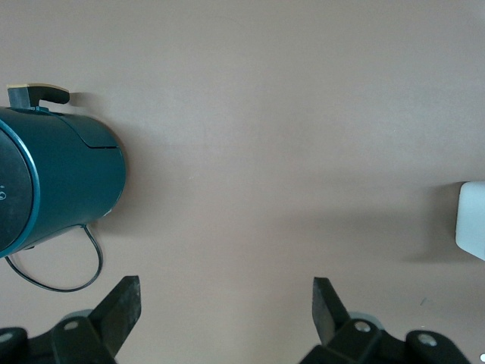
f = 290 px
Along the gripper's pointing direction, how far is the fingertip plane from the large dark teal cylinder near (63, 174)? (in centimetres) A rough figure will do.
27 cm
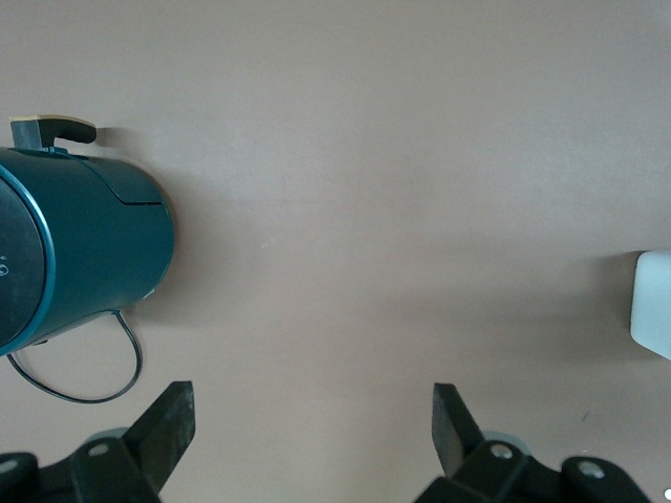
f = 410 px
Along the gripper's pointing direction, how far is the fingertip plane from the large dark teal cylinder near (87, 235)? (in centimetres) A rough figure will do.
27 cm
